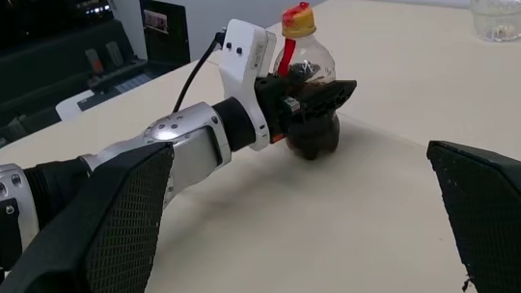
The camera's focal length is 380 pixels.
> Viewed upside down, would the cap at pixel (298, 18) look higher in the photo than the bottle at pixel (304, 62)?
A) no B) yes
A
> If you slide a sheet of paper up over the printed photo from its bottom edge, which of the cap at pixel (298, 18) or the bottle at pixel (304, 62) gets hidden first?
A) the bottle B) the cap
A
